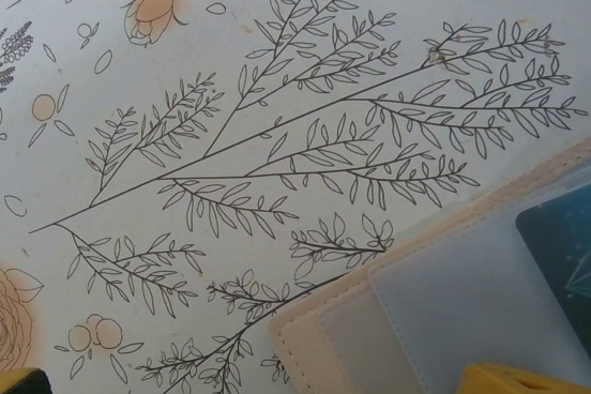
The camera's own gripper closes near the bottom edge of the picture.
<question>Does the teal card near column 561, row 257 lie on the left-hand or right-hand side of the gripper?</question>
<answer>right</answer>
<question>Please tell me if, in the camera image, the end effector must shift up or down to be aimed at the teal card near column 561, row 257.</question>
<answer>up</answer>
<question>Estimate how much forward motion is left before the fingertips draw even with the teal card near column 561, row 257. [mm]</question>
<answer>13</answer>
